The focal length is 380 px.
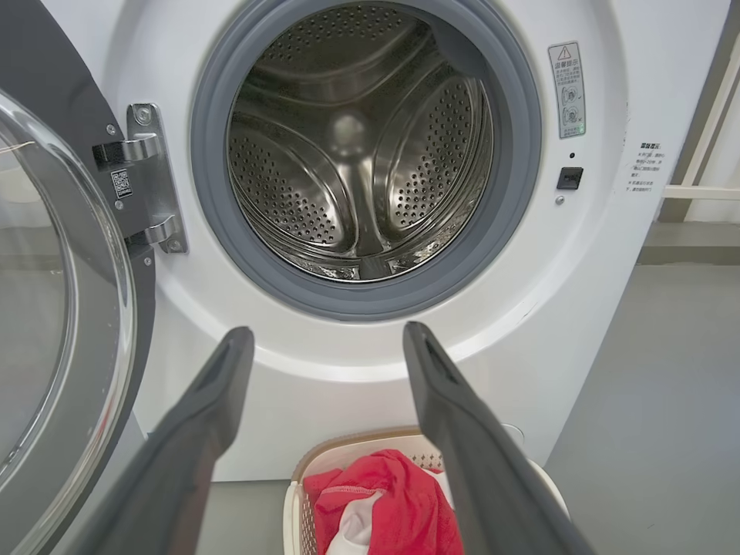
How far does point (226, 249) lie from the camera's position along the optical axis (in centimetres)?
36.7

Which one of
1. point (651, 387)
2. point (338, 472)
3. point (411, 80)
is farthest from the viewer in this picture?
point (651, 387)

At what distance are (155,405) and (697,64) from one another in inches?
25.48

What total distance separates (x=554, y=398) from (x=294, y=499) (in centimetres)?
34.8

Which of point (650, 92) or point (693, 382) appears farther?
point (693, 382)

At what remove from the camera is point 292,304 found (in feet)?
1.347

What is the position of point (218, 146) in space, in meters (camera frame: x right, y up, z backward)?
(-0.133, 0.115, -0.317)

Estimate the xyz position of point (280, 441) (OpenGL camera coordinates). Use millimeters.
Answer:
(-120, -219, -499)

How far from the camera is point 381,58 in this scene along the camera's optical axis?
0.556m

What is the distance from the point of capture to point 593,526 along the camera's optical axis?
521 millimetres

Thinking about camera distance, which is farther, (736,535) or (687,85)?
(736,535)

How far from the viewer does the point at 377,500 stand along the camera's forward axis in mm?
376

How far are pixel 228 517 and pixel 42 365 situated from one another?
0.381 metres

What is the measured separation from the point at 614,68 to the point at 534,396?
1.236 ft

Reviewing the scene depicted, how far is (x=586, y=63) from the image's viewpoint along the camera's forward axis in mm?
322

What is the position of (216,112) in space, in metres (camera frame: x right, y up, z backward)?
(-0.129, 0.139, -0.302)

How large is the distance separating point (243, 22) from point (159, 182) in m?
0.151

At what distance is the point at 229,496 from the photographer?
52.7cm

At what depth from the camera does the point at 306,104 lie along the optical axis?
22.96 inches

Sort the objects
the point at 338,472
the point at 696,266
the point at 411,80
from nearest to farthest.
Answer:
the point at 338,472 < the point at 411,80 < the point at 696,266

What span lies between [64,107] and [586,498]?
0.737m

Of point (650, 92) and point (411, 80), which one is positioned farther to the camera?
point (411, 80)

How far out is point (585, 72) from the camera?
1.071 ft
